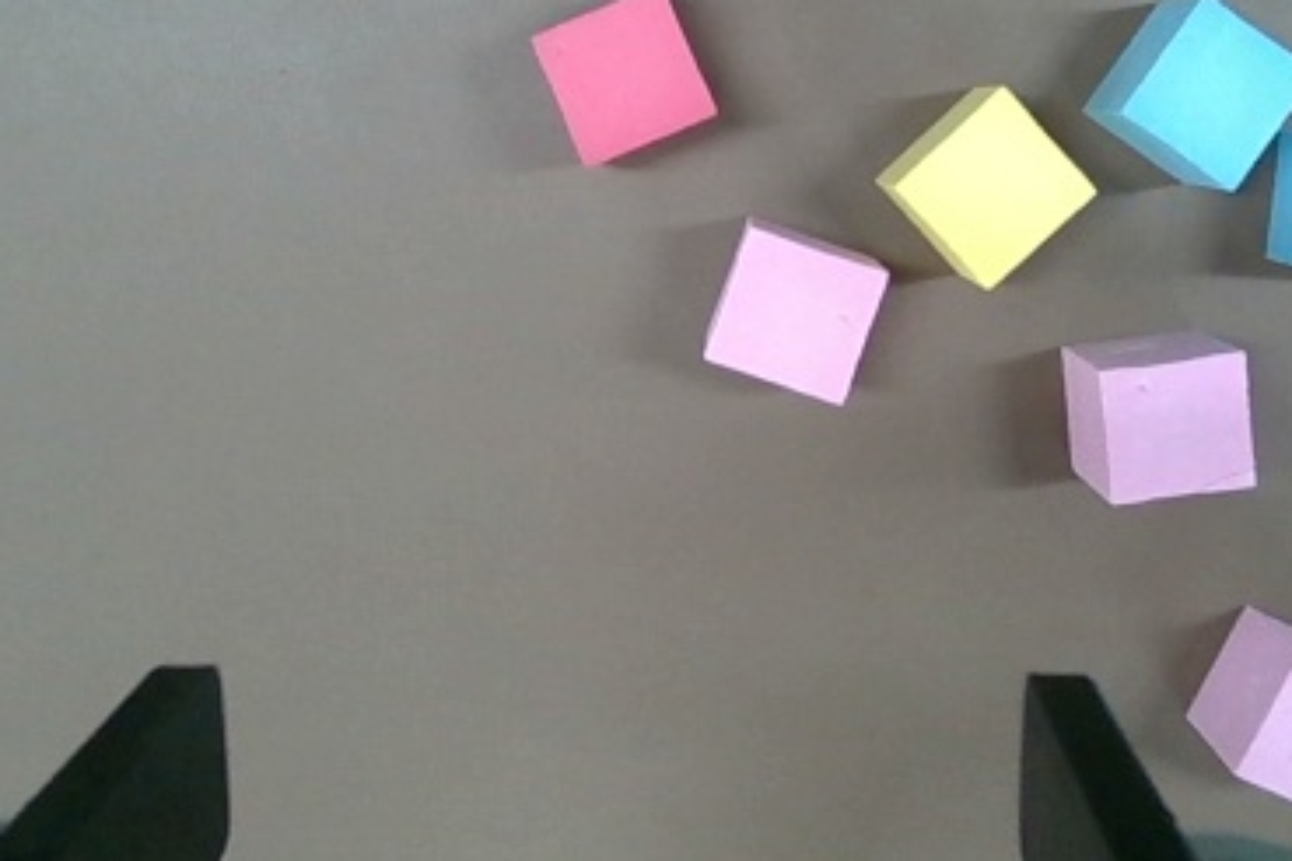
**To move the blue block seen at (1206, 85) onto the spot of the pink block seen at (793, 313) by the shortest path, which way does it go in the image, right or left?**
left

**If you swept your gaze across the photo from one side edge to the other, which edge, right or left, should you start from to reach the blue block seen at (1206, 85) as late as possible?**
left

